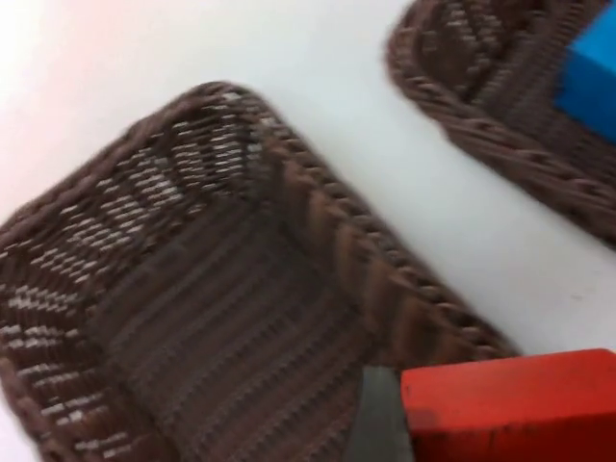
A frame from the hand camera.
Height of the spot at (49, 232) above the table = 0.054 m
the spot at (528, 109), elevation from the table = 0.016 m
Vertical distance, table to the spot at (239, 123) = 0.053 m
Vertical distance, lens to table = 0.320 m
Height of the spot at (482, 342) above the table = 0.063 m
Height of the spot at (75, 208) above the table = 0.056 m
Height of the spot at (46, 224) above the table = 0.058 m
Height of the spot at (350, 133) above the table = 0.000 m
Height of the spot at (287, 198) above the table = 0.029 m
